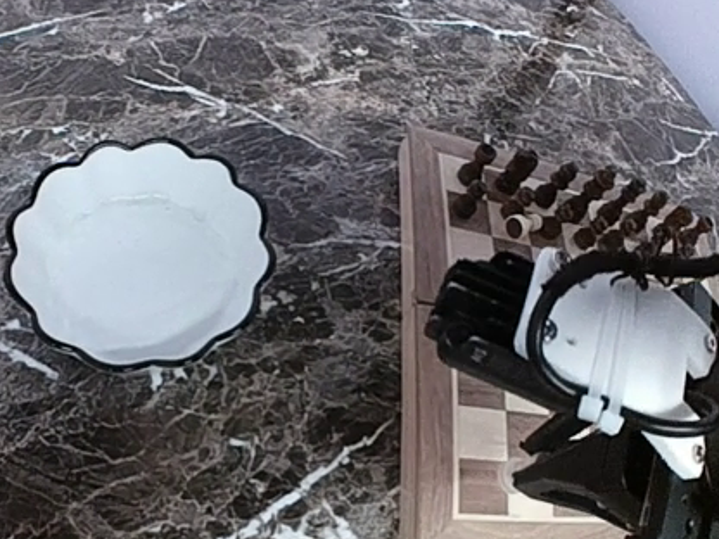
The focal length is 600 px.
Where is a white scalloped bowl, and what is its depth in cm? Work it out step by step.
Pixel: (142, 259)
Edges: (14, 254), (272, 254)
Apparent size = 272 - 14 = 258 px
Real size ≈ 13.6 cm
Distance from the camera = focal length · real size / apparent size = 600 · 13.6 / 258 = 31.6 cm
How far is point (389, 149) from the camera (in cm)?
41.3
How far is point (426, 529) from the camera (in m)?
0.28
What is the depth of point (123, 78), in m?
0.40
